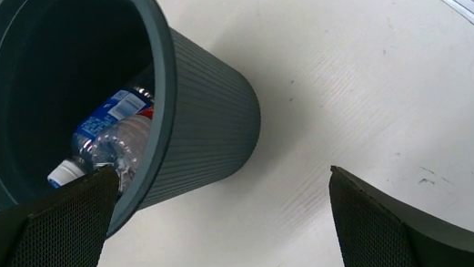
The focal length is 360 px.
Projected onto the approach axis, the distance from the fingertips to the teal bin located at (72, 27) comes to 22.2 cm.
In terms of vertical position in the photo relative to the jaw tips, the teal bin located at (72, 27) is further up.
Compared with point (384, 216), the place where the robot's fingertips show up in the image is higher.
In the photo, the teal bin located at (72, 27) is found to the left of the gripper.
